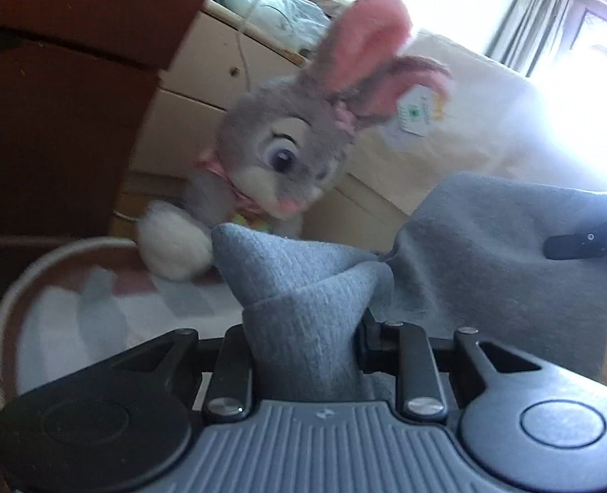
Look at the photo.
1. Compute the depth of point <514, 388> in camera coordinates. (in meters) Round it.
0.06 meters
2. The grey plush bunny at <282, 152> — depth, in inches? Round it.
16 inches
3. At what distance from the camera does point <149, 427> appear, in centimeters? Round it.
5 centimeters
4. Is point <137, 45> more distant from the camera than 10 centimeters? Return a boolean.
true
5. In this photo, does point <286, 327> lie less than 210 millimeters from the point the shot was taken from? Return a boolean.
true
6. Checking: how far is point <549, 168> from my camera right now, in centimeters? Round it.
45 centimeters
